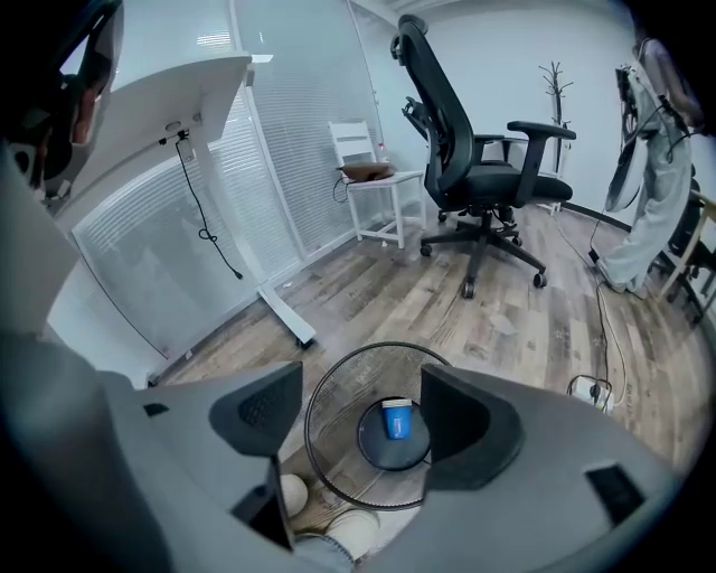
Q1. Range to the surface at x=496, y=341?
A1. 43.7 cm.

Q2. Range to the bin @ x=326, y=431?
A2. 35.6 cm.

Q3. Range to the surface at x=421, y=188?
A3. 104.1 cm.

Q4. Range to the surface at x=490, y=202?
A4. 48.2 cm.

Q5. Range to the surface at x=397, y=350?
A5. 51.4 cm.

